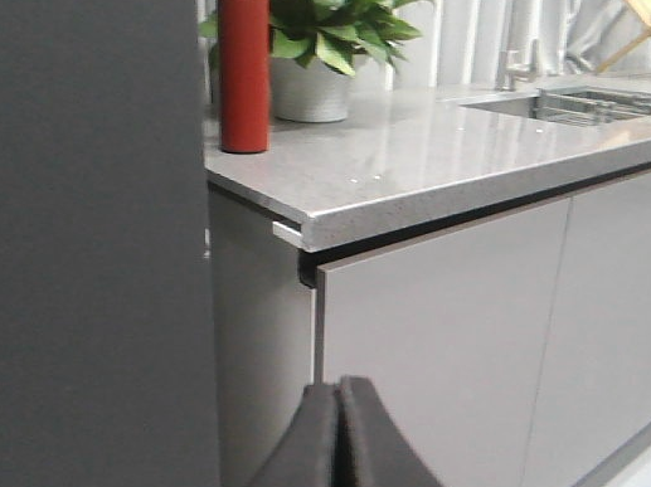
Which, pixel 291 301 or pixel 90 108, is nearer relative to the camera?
pixel 90 108

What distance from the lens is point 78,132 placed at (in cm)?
44.9

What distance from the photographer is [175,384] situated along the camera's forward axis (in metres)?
0.558

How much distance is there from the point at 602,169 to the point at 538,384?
1.309ft

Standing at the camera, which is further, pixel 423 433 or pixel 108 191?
pixel 423 433

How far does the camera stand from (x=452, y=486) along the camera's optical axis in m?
1.014

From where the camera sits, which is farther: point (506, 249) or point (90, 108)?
point (506, 249)

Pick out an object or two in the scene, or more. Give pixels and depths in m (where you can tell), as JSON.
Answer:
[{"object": "red flask", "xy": [243, 57], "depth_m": 0.836}, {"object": "speckled grey countertop", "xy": [436, 151]}, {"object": "sink", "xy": [587, 103]}]

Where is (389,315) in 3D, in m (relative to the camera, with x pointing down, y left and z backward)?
(0.091, -0.082, -0.781)

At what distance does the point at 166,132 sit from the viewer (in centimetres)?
48.5

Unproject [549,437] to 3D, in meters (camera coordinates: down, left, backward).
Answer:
(0.384, -0.444, -1.214)

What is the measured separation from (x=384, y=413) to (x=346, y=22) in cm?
102.9

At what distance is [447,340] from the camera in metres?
0.875

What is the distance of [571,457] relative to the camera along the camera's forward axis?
1.325 metres

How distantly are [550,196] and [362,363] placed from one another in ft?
1.394

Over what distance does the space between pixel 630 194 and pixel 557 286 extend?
23.3 cm

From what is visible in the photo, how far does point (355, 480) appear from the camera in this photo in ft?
0.268

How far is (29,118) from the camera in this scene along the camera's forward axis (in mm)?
427
